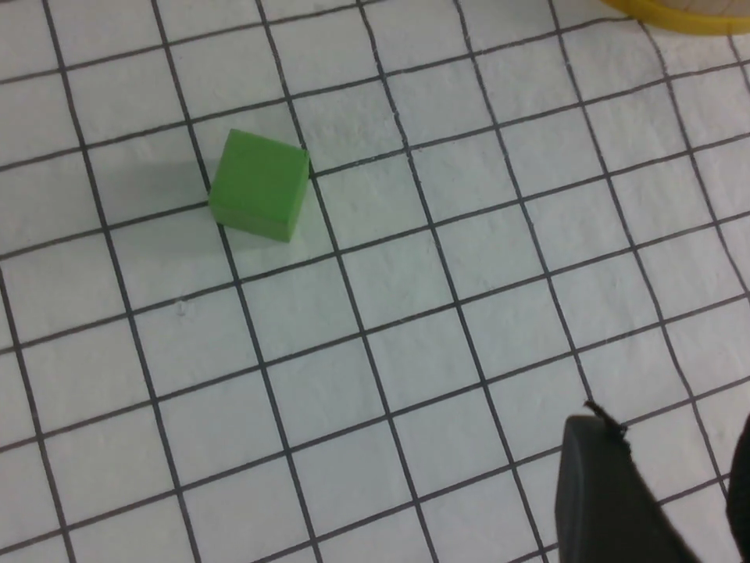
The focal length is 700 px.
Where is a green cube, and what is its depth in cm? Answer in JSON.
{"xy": [259, 183], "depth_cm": 30.6}
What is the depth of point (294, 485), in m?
0.318
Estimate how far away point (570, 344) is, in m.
0.352
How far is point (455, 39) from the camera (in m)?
0.375
